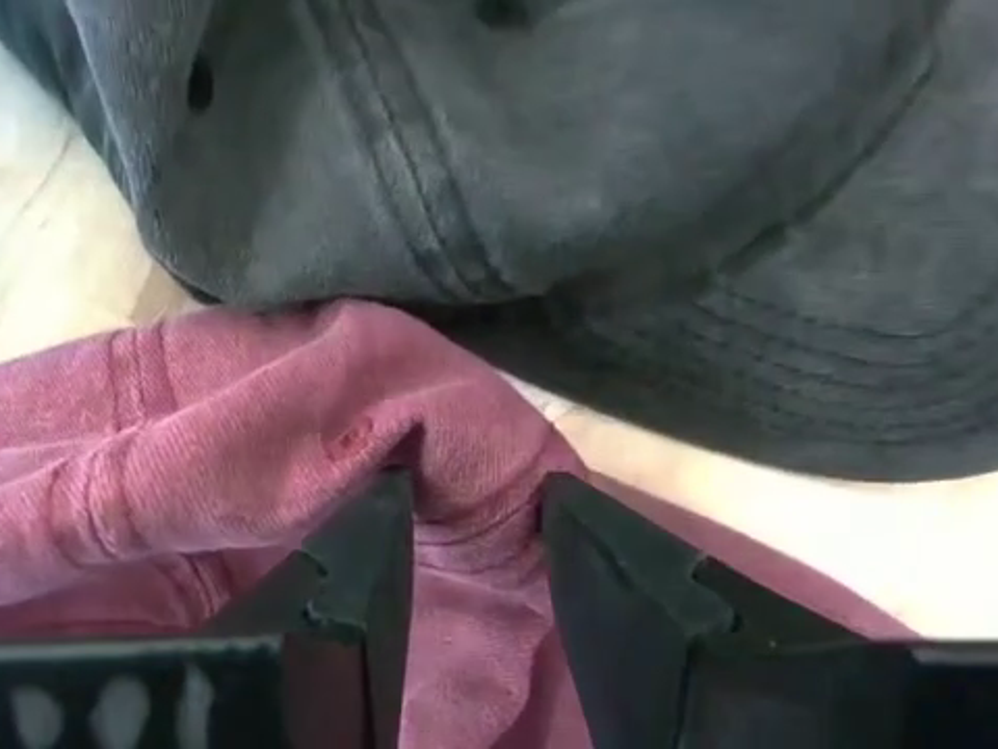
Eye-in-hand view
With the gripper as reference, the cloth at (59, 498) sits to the left.
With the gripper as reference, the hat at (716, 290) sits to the right.
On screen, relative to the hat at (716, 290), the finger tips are lower.
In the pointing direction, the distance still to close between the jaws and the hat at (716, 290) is 4.2 centimetres.
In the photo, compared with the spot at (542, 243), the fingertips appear lower.
